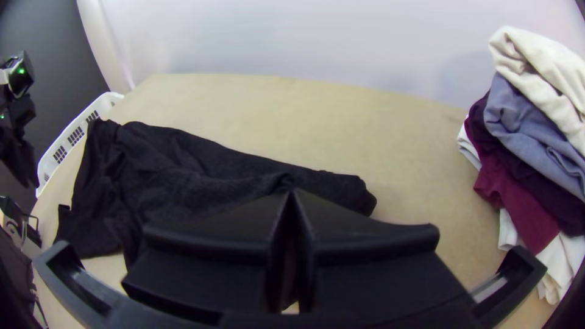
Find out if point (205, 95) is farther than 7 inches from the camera yes
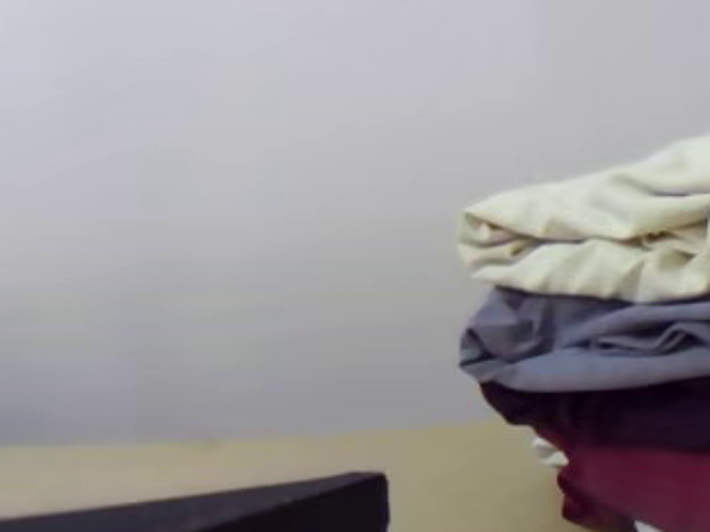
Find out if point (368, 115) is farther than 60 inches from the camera no
